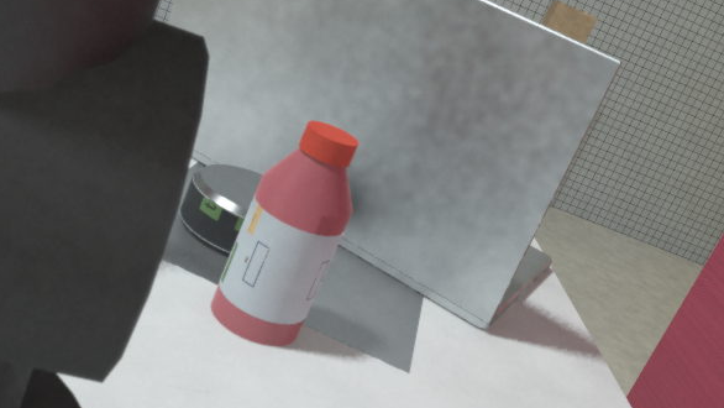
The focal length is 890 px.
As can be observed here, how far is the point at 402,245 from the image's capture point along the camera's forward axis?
647 millimetres

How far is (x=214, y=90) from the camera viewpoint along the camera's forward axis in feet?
2.259

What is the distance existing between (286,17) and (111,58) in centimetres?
43.1

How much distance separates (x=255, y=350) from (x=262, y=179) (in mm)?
93

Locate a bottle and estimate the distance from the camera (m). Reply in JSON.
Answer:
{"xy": [288, 239], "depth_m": 0.470}

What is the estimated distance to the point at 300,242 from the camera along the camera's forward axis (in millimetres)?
471

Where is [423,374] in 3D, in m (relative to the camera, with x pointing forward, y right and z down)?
(0.540, 0.037, 0.103)

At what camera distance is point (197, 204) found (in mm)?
576

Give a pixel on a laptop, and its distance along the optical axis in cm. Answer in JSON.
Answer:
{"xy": [397, 80], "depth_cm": 61.9}

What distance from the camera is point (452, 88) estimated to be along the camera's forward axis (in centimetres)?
60.3

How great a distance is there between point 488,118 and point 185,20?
0.834ft

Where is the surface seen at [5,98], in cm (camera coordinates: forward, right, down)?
(21.0, -8.6, -2.5)

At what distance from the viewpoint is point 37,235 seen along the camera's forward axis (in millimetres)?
213

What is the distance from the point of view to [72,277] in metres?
0.218

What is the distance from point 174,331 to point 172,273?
6.4 cm

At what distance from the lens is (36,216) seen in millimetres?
212
